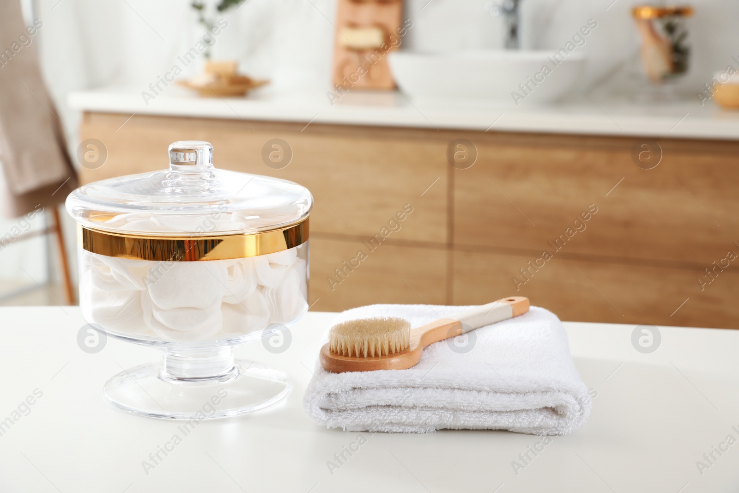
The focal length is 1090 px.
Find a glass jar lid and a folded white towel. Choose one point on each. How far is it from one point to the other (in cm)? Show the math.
Glass jar lid: at (190, 200), depth ≈ 85.4 cm
Folded white towel: at (460, 380), depth ≈ 86.2 cm
Gap across the image ≈ 25.6 cm
Depth gap = 86.2 - 85.4 = 0.8 cm
Straight-line distance = √(gap across the image² + depth gap²) = √(25.6² + 0.8²) = 25.6 cm
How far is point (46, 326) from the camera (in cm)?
108.0
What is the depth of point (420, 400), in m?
0.857
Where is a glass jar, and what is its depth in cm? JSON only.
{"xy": [193, 278], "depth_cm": 83.0}
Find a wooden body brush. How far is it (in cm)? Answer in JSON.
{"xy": [402, 337], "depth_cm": 89.3}
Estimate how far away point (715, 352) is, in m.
1.032
